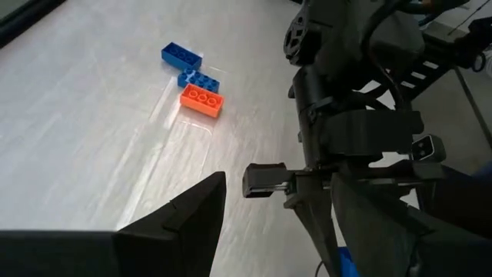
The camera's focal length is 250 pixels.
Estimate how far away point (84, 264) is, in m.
0.037
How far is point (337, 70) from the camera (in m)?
0.214
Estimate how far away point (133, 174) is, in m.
0.333
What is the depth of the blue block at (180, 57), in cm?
45.0
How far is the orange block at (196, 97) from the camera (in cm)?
39.3
